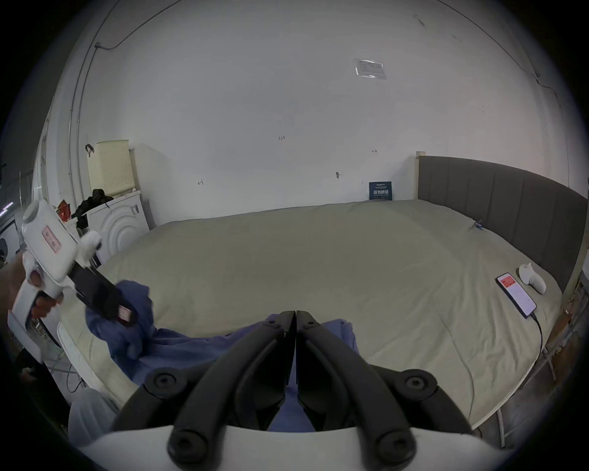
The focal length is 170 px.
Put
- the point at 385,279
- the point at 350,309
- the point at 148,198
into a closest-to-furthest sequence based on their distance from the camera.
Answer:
1. the point at 350,309
2. the point at 385,279
3. the point at 148,198

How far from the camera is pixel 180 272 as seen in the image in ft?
1.619

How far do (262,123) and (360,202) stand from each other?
0.816 meters

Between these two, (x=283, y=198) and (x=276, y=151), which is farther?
(x=283, y=198)

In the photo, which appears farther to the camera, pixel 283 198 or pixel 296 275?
pixel 283 198

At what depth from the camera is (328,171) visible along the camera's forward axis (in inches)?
42.51

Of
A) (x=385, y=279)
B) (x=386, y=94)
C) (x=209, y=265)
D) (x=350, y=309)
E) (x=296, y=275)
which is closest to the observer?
(x=350, y=309)

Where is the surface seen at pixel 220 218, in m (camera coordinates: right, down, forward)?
(-0.497, -0.118, 1.103)

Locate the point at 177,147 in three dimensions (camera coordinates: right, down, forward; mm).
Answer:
(-893, -674, 1024)

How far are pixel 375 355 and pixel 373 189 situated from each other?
1.113m

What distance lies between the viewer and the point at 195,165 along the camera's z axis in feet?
3.549

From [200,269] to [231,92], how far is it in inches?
45.24

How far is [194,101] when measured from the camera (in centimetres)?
88.2

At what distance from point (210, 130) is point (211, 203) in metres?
0.537

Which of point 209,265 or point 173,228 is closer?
point 209,265

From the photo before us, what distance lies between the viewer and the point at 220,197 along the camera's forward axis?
3.845 ft

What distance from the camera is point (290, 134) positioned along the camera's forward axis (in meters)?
0.996

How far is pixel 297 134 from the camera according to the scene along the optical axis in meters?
0.993

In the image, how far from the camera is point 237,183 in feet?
3.709

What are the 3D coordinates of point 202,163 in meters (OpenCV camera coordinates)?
(-0.668, -0.523, 1.076)

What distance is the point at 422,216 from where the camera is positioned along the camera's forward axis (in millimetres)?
678

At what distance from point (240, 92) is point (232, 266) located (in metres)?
1.131

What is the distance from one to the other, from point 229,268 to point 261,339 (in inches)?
18.25
